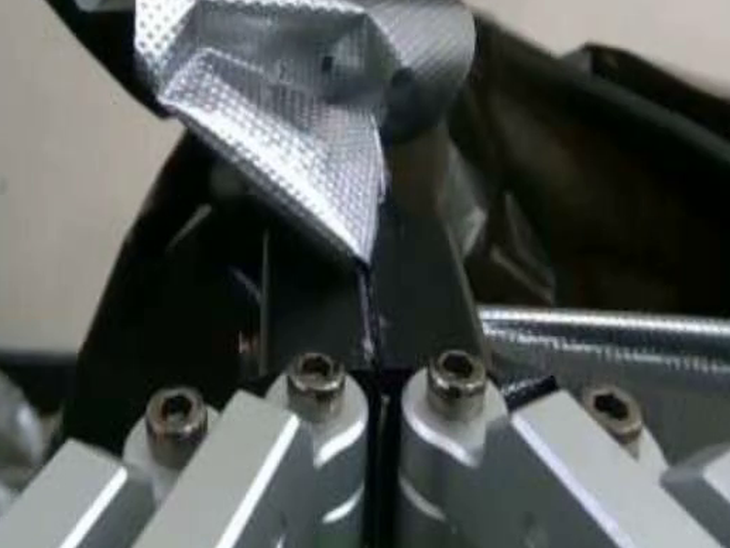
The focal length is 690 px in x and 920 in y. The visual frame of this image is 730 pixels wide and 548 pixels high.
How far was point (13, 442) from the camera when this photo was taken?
42.8 centimetres

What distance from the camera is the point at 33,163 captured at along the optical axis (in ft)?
1.577

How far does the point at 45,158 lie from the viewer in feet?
1.583

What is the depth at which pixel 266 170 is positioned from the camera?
0.412ft

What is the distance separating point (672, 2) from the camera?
56.1 centimetres

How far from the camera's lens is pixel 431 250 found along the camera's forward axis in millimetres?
134

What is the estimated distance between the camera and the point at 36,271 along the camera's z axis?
1.701ft

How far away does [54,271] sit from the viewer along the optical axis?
20.59 inches
